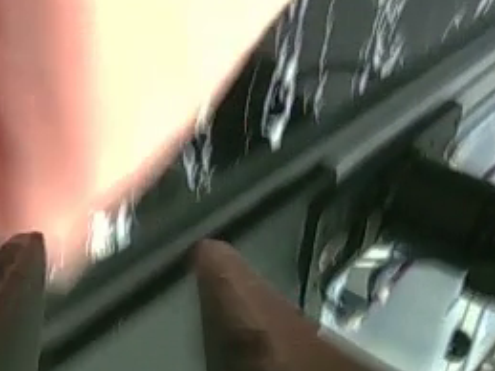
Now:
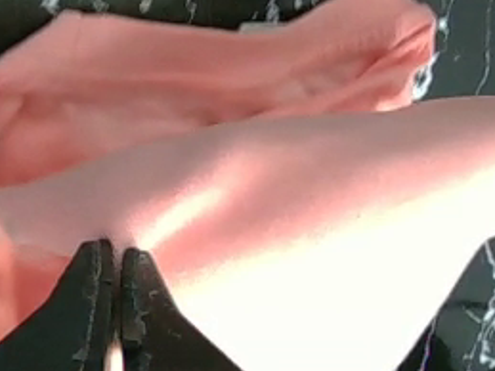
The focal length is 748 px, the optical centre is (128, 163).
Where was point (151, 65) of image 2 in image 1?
out of view
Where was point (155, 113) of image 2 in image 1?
out of view
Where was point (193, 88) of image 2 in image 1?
out of view
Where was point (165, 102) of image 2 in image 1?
out of view
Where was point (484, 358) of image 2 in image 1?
[378, 62]
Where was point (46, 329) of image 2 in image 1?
on the gripper
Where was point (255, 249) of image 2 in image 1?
out of view
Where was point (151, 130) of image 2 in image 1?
out of view
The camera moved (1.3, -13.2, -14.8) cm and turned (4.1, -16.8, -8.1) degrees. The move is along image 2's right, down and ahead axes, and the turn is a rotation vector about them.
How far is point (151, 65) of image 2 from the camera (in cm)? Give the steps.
Same point in image 1: out of view, so can't triangulate
Estimated depth: about 27.2 cm
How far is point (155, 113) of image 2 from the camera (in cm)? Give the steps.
Same point in image 1: out of view, so can't triangulate
Estimated depth: about 27.7 cm
